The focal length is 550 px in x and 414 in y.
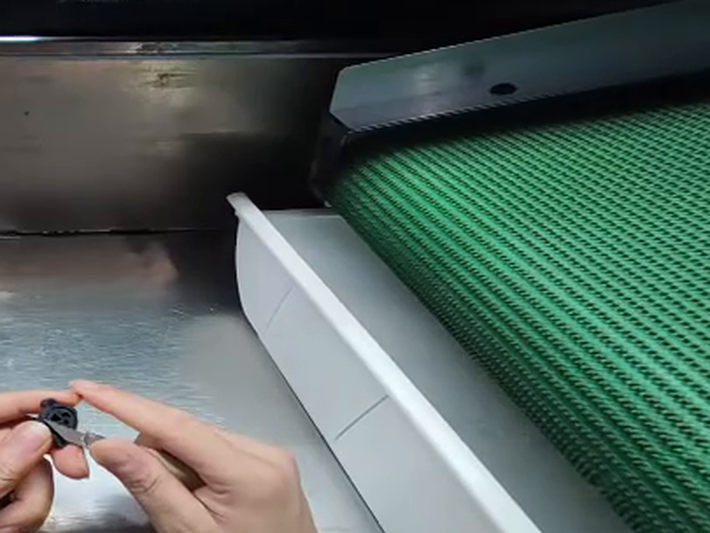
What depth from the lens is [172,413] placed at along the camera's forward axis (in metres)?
0.23

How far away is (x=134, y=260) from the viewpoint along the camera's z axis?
20.62 inches

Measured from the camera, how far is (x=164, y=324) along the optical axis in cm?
46.1

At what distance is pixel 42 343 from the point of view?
1.257ft

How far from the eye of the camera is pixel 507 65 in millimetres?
513

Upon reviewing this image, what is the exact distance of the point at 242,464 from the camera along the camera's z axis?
235 millimetres

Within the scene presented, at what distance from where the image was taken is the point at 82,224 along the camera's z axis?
1.719 feet

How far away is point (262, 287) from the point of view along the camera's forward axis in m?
0.46

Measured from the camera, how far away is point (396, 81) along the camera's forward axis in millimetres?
486
